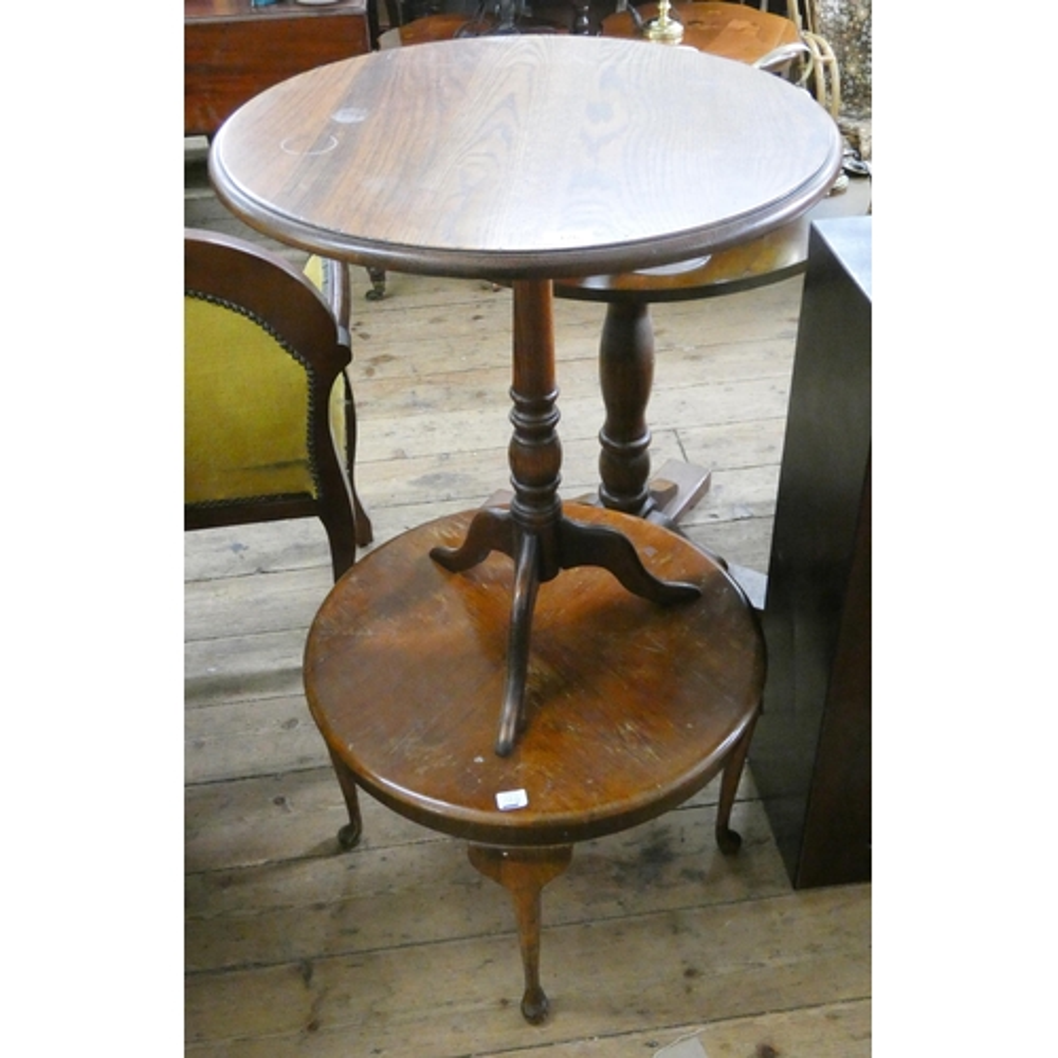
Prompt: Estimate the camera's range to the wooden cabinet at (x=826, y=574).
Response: Close to 2.175 m.

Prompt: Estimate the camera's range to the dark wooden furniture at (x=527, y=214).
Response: Close to 1.756 m.

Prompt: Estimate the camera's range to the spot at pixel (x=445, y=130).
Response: Close to 1.939 m.

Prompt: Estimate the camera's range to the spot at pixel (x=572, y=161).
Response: Close to 1.856 m.

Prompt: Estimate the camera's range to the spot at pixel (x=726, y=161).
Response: Close to 1.847 m.

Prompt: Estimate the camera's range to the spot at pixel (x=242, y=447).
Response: Close to 2.369 m.

